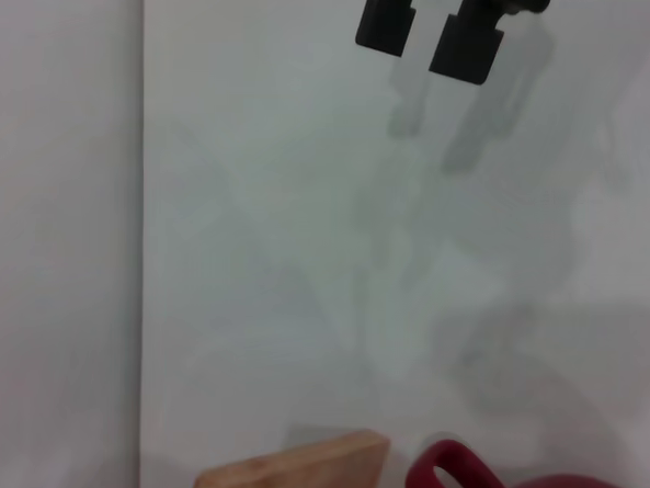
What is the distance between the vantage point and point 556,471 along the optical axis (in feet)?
0.927

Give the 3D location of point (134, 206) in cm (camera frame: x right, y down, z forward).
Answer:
(-12.7, -2.5, 44.3)

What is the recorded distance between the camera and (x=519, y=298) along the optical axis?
299 mm

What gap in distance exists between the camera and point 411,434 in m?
0.317

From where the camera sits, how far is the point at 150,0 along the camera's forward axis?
1.482 feet

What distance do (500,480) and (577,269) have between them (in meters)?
0.097

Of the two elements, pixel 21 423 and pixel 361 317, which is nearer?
pixel 361 317

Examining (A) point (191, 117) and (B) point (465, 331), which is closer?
(B) point (465, 331)

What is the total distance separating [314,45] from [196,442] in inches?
9.29

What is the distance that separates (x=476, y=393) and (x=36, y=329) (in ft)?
0.842

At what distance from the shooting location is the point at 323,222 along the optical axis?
1.172 ft

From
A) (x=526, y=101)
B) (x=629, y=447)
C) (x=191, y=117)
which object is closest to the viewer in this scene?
(x=629, y=447)

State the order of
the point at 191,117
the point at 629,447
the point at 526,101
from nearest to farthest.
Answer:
1. the point at 629,447
2. the point at 526,101
3. the point at 191,117

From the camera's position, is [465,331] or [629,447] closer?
[629,447]

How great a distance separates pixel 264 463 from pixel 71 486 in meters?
0.228

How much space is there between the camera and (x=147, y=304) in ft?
1.380

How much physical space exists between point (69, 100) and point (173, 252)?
4.64 inches

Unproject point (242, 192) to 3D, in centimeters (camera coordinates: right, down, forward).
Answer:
(-4.8, -3.0, 39.0)

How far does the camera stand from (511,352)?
29.8 centimetres

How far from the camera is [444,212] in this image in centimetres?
32.2

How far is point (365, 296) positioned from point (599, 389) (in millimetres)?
114

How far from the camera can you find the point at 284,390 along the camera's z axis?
1.173ft

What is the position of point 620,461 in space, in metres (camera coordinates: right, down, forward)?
(0.117, 0.086, 0.270)
